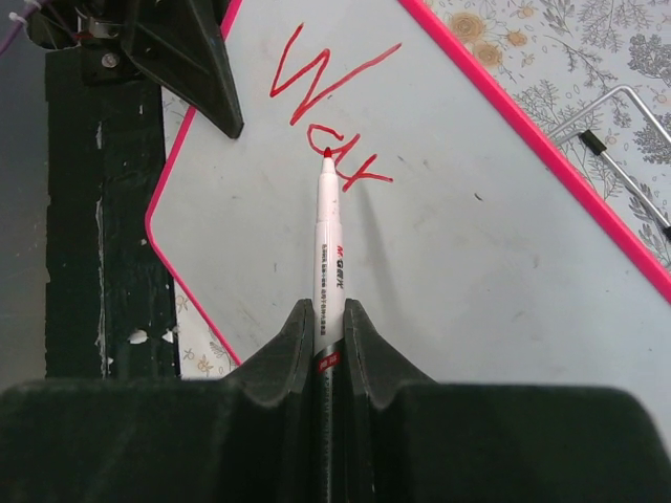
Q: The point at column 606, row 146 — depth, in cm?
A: 39.9 cm.
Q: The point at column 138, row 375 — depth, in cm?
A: 36.4 cm.
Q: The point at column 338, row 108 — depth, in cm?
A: 20.1 cm.
